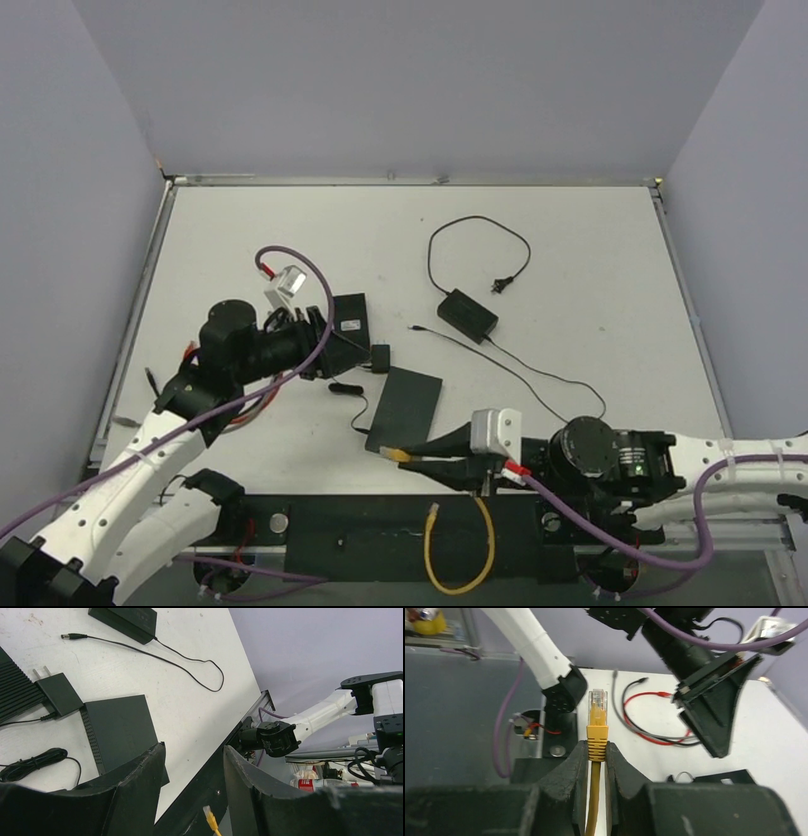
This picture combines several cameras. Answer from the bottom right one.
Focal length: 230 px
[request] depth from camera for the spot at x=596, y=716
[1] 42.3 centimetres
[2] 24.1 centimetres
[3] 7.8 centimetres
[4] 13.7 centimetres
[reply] 4
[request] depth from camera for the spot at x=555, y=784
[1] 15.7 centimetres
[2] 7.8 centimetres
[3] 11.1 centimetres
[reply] 2
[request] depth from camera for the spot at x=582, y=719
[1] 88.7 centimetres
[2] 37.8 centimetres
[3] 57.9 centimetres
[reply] 3
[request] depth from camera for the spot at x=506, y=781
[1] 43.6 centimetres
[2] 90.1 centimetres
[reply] 1
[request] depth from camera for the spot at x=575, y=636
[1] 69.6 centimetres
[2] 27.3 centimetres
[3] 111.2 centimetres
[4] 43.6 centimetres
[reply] 1
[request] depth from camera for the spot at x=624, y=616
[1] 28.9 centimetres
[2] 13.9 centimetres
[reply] 1
